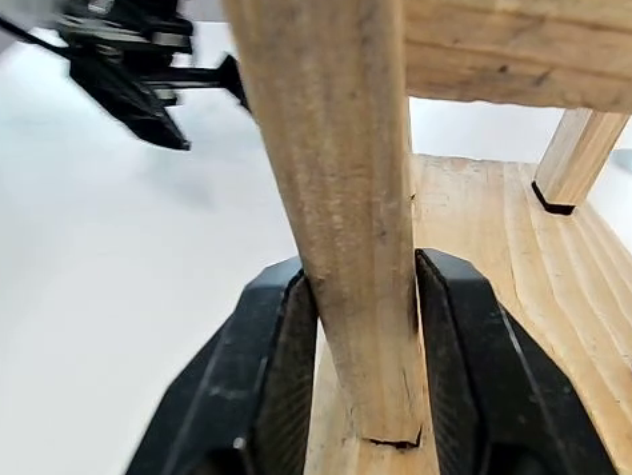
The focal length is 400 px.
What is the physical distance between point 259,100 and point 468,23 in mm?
33

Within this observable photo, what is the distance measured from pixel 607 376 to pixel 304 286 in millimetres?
140

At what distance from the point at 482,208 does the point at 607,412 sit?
0.149 m

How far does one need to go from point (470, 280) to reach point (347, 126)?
0.123ft

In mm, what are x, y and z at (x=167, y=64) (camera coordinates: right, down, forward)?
(-98, -115, 288)

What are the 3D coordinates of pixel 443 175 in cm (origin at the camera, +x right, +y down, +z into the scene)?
(9.5, -4.6, 29.4)

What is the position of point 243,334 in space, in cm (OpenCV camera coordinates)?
(-1.2, 1.6, 6.8)

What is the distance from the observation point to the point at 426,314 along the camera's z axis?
3.35 inches

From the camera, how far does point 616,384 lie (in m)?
0.145

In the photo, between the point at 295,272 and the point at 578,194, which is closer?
the point at 295,272

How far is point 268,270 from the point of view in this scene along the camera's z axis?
0.087 m

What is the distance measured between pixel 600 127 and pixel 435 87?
214 millimetres

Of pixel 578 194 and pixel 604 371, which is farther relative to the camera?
pixel 578 194

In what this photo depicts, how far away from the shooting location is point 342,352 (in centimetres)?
9.9

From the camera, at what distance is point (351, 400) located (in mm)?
113

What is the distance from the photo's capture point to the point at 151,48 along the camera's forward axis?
269 millimetres

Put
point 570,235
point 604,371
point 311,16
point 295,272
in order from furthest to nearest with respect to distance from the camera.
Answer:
point 570,235, point 604,371, point 295,272, point 311,16

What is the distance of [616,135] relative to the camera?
0.222 m

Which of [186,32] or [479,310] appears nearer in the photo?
[479,310]

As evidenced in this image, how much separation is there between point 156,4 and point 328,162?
25.7cm

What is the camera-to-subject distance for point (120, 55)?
0.262 m

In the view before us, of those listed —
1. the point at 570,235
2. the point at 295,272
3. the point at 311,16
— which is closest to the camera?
the point at 311,16

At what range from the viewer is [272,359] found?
0.063m
